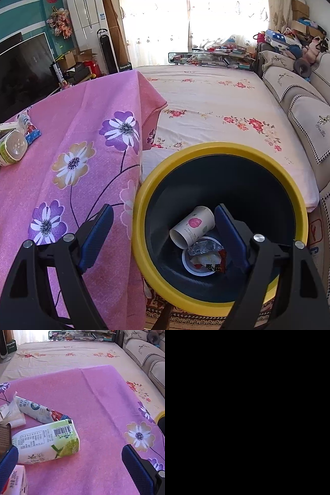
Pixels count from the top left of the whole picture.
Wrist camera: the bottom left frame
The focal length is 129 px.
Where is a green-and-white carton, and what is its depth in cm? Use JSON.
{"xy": [48, 443], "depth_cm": 18.3}
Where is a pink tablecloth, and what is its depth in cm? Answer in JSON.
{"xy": [89, 493], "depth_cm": 17.5}
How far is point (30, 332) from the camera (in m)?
2.161
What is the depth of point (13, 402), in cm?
25.2
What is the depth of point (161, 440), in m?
0.234
